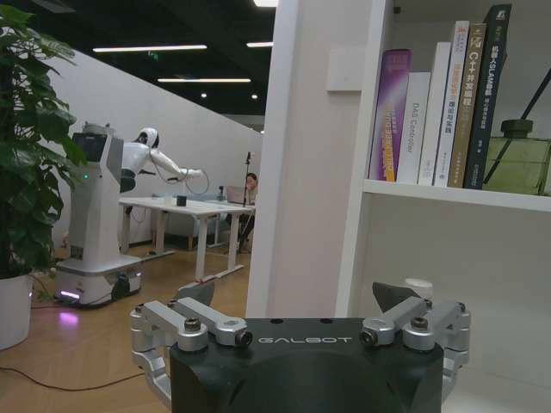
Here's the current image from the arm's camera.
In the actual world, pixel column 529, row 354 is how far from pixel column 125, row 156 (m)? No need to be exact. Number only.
2.83
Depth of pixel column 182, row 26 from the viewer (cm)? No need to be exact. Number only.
632
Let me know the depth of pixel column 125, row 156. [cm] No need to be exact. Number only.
277
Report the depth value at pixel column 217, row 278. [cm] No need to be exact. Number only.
351
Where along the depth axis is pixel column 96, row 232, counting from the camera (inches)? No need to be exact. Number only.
97
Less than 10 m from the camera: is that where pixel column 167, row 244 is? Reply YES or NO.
YES
